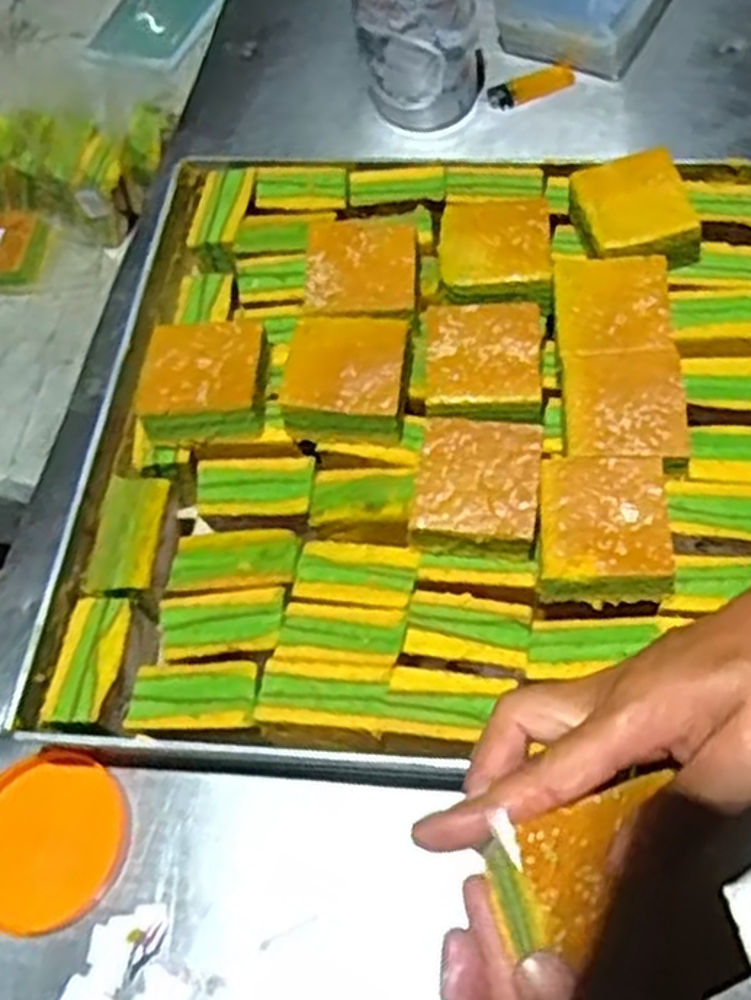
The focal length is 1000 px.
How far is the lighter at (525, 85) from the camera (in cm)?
88.6
